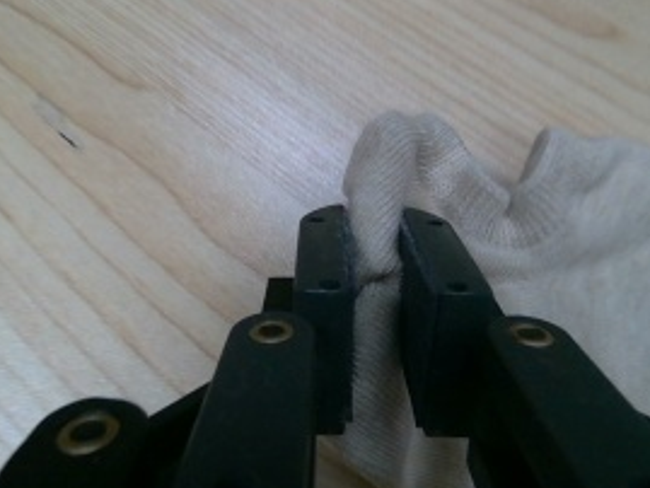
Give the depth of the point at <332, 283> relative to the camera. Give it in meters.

Estimated at 0.08 meters.

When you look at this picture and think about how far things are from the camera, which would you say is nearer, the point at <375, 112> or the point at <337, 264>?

The point at <337, 264>, by the look of it.

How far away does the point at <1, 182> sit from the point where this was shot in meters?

It's roughly 0.12 meters from the lens.

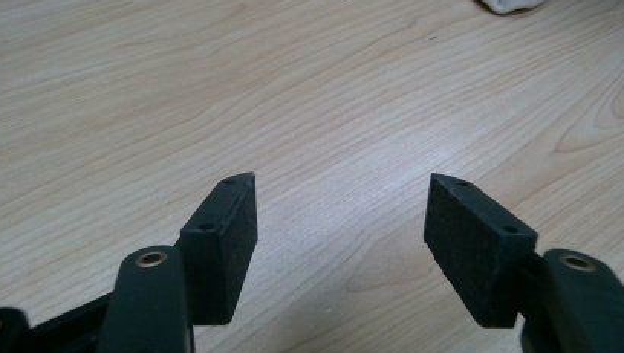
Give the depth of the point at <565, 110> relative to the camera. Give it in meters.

Estimated at 0.18 meters.

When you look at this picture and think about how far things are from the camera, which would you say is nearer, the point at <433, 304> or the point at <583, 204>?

The point at <433, 304>, by the look of it.

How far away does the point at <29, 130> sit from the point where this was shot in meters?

It's roughly 0.19 meters from the lens.

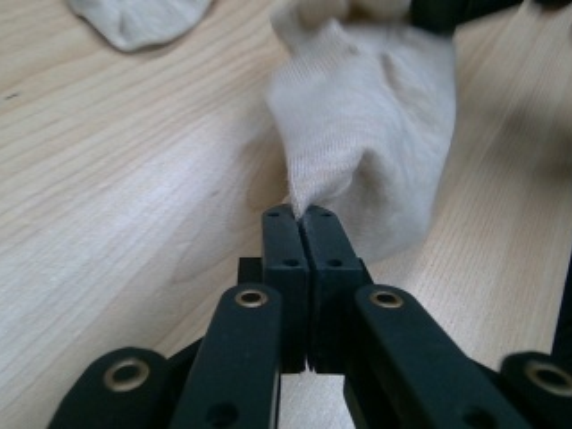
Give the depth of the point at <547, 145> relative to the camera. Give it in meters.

Estimated at 0.26 meters.

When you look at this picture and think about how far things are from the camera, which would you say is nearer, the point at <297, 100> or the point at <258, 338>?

The point at <258, 338>, by the look of it.

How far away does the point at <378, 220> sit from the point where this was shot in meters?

It's roughly 0.13 meters from the lens.

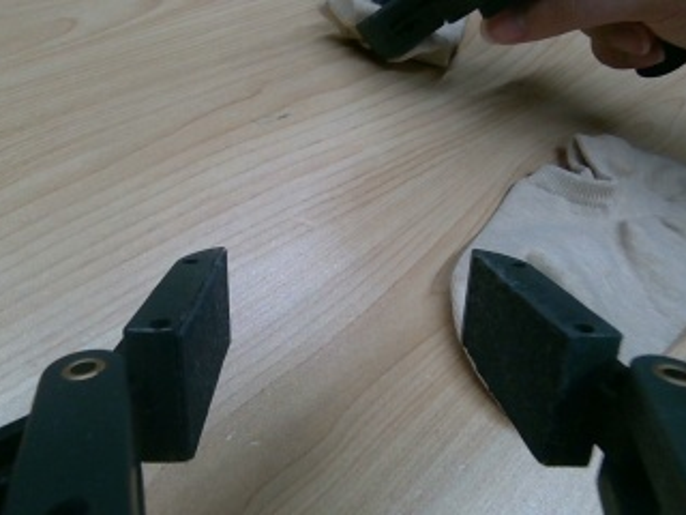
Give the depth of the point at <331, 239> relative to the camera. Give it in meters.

Estimated at 0.18 meters.

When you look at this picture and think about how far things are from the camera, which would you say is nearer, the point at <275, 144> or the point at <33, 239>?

The point at <33, 239>, by the look of it.

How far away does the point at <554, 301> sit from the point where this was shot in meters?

It's roughly 0.08 meters from the lens.

